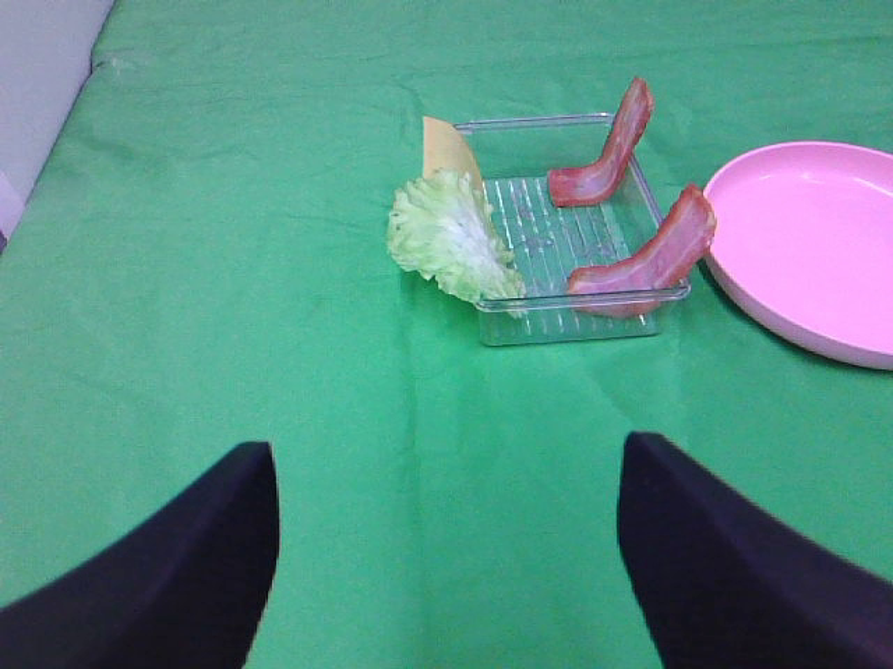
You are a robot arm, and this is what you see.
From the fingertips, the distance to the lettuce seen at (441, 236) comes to 32.4cm.
